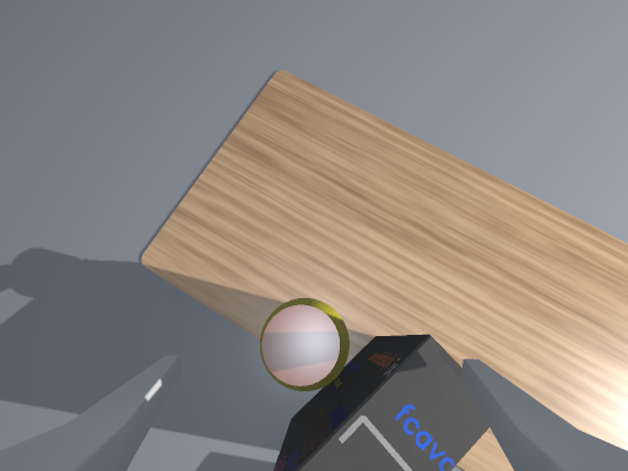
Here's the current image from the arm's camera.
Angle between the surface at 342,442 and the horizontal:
0 deg
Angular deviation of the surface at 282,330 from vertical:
90 deg
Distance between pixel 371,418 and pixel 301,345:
3.6 cm
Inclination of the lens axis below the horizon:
75 deg
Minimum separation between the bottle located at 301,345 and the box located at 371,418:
0.7 cm
